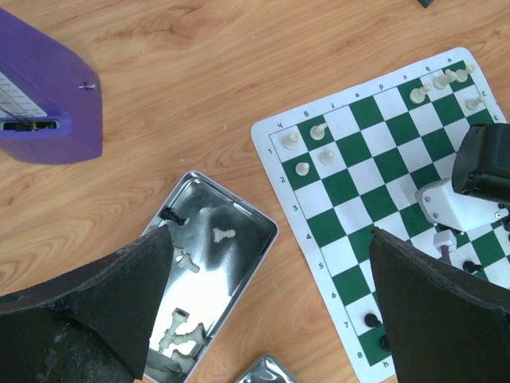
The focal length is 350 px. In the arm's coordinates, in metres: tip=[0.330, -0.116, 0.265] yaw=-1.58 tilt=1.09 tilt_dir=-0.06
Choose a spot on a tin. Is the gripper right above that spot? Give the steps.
Tin: at (209, 271)
Spot straight below the gripper: (248, 252)
Offset right in the picture ≈ -0.044 m
Offset up in the picture ≈ -0.022 m
Picture right, in the arm's axes = (cos(yaw), sin(yaw)) = (cos(-1.58), sin(-1.58)) = (-0.009, -1.000)
Picture up, in the arm's axes = (-sin(yaw), cos(yaw)) = (1.000, -0.009)
Move = offset right × picture right + offset up × picture up = -0.044 × (-0.009, -1.000) + (-0.022) × (1.000, -0.009) = (-0.022, 0.044) m
Target = tip + move = (0.330, -0.116) + (-0.022, 0.044) = (0.308, -0.072) m
Distance to move = √((-0.022)² + 0.044²) = 0.049 m
Lined up (within 0.02 m)? 0.049 ≥ 0.02, so no
